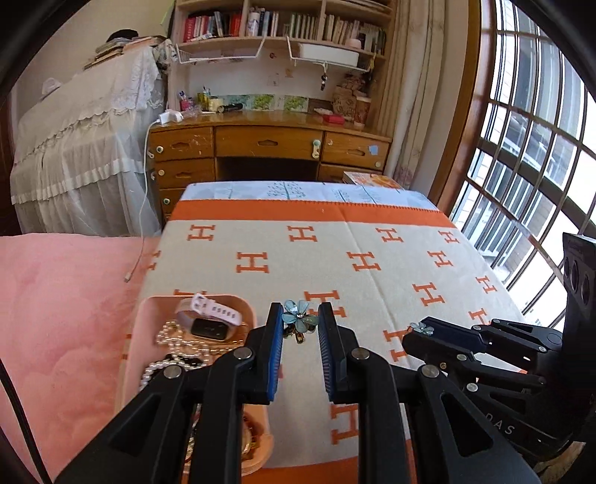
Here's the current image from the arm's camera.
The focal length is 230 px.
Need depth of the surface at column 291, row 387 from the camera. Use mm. 205 millimeters.
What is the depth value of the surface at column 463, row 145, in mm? 695 millimeters.
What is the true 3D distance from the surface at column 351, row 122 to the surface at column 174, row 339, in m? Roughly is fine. 1.34 meters.
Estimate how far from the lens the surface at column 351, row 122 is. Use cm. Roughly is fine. 114 centimeters.
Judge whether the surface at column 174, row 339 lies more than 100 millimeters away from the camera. Yes.
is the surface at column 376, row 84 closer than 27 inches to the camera No.
